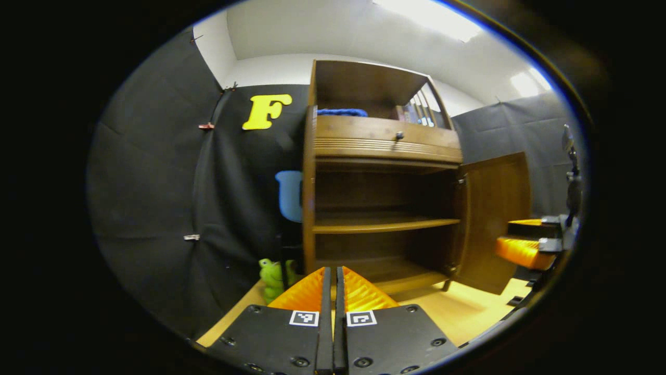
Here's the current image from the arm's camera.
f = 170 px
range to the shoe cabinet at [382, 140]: 48.2 cm
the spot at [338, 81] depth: 72.4 cm
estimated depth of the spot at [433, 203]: 66.6 cm
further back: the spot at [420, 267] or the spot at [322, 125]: the spot at [420, 267]
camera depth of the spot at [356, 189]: 77.4 cm
